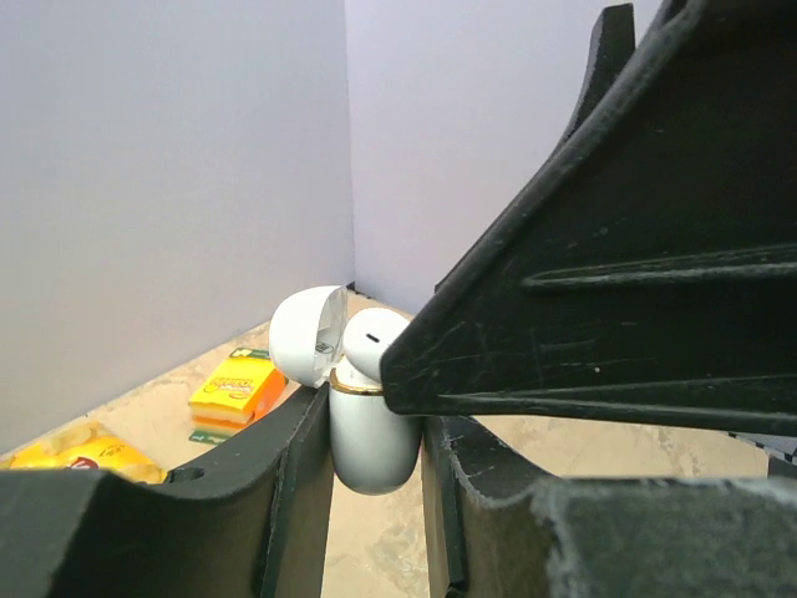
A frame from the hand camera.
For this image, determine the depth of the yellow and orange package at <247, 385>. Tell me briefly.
Its depth is about 58.2 cm.

